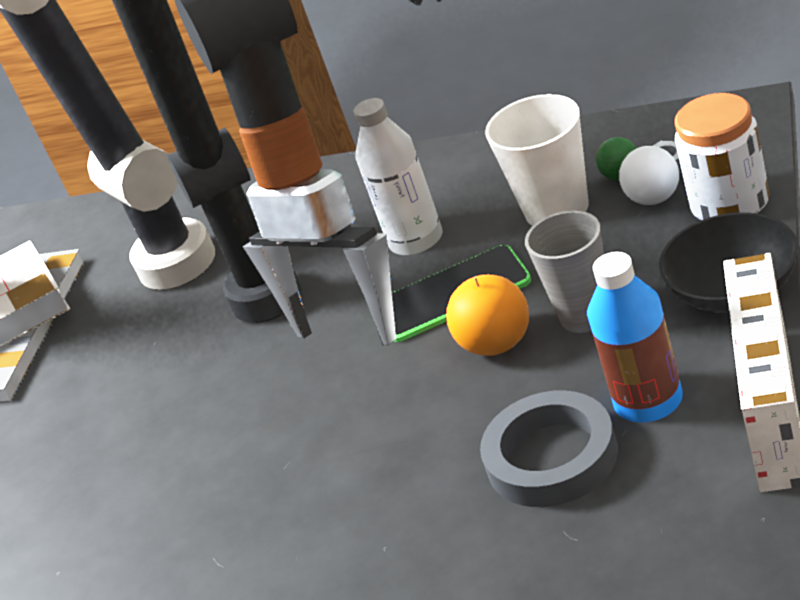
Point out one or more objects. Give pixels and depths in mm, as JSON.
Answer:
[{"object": "cup", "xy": [544, 165], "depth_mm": 1466}, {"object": "phone", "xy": [437, 288], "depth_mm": 1490}]

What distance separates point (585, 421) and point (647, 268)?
0.702ft

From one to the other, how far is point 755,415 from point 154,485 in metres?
0.554

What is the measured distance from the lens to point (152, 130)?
254.9cm

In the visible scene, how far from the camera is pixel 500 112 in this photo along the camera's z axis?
1516mm

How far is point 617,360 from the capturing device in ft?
4.077

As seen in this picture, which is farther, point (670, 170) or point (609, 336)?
point (670, 170)

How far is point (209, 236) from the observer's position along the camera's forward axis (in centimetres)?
166.2

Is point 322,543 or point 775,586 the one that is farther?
point 322,543

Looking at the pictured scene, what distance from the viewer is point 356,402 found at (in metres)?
1.407

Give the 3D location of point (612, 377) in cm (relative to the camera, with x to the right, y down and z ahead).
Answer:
(17.2, 6.3, 126.2)

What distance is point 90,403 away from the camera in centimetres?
152.4

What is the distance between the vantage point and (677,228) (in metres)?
1.467

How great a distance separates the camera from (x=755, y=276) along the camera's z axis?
1.241m

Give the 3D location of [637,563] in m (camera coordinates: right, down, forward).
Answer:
(0.178, 0.197, 1.166)

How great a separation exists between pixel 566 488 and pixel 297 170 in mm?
372

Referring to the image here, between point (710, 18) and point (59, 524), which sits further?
point (710, 18)

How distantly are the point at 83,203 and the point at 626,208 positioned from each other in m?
0.675
